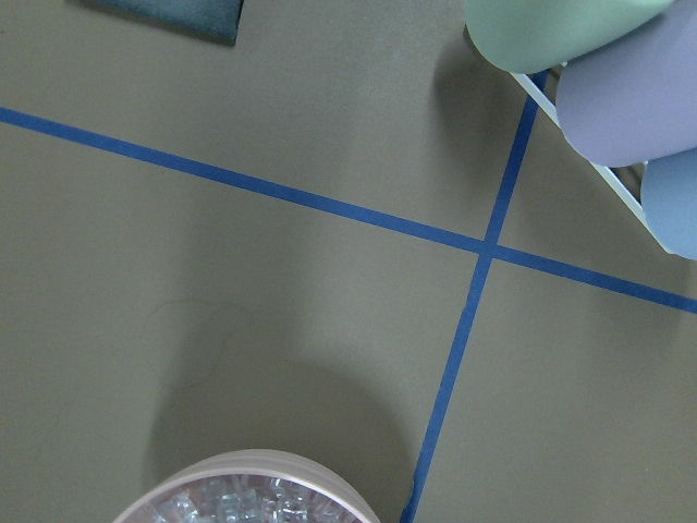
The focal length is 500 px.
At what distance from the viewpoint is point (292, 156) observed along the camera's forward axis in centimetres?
36.1

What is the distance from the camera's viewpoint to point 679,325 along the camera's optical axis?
368 millimetres

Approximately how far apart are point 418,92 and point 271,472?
10.46 inches

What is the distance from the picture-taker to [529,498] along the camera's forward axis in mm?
378

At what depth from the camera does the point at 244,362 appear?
0.372 m

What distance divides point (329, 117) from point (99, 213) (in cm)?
18.0

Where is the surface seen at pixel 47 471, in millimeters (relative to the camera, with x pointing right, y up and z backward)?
(-229, -160, -380)

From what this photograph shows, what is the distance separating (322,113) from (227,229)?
108 mm

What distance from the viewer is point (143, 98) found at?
359 millimetres

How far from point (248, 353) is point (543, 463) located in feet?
0.770

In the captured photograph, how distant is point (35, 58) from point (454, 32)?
29.9 centimetres

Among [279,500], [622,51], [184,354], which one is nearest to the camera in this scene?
[622,51]

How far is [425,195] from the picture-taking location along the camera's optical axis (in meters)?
0.362

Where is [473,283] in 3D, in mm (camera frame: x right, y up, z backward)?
(90, -17, -367)

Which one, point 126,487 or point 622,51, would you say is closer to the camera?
point 622,51

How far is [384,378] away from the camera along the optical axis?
37.2 centimetres

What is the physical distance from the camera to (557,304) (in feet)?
1.205

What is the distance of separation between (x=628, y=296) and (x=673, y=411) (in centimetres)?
9.3

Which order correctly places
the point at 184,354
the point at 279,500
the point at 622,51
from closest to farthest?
1. the point at 622,51
2. the point at 279,500
3. the point at 184,354

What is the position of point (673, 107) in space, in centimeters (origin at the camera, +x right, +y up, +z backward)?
(14.7, 7.0, -22.8)

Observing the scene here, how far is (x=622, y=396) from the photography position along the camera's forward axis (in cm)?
37.2

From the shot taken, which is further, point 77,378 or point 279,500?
point 77,378
